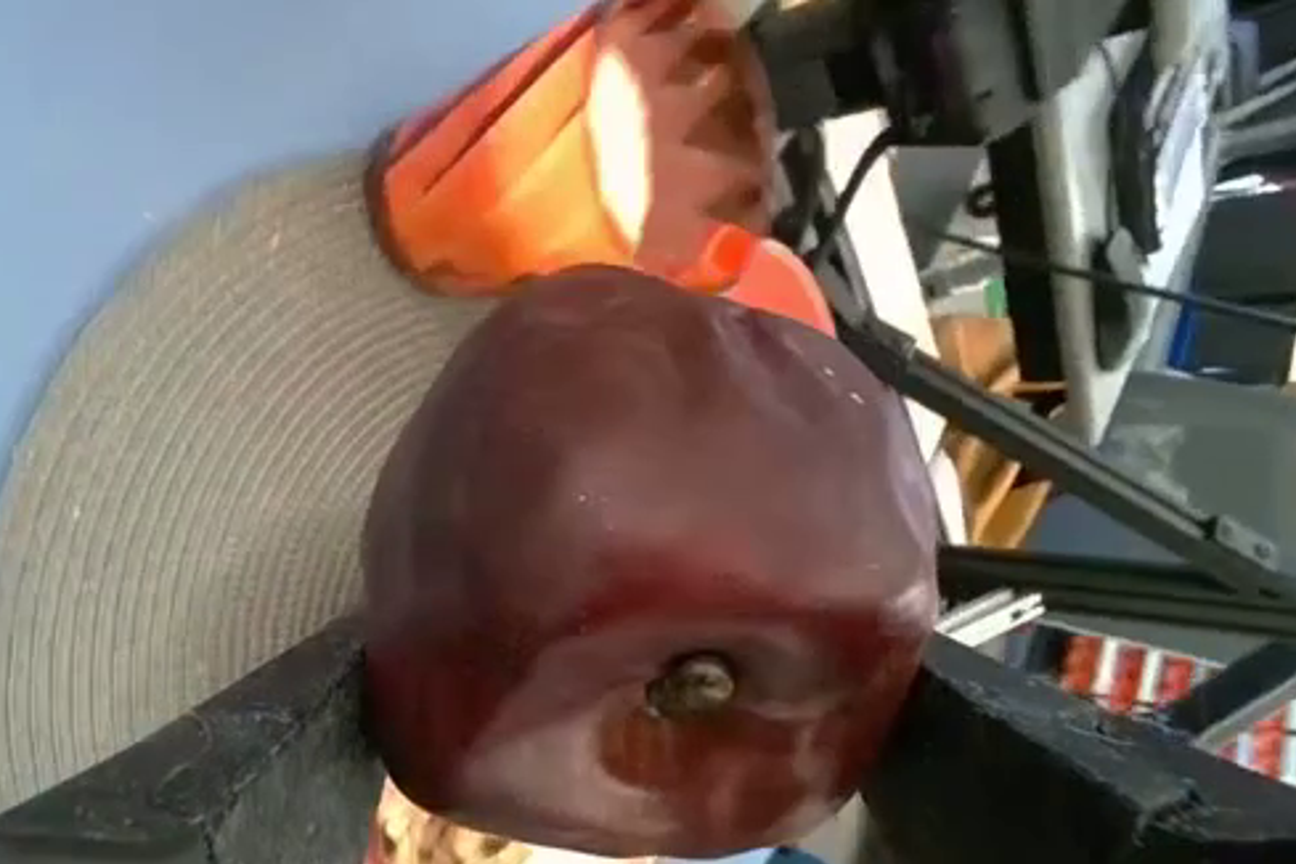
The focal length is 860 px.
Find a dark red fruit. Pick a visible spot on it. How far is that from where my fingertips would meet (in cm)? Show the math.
Where the fingertips would meet: pixel (625, 635), depth: about 11.0 cm
Dark red fruit: pixel (653, 526), depth: about 7.2 cm
Ahead = object depth - fingertip depth = 7.2 - 11.0 = -3.8 cm
Right of the fingertips: about -0.1 cm
Down from the fingertips: about -1.6 cm
Total distance = sqrt(ahead^2 + right^2 + down^2) = sqrt((-3.8)^2 + (-0.1)^2 + (-1.6)^2) = 4.1 cm
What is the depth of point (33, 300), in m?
0.227
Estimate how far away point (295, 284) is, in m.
0.278
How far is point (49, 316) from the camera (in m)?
0.230
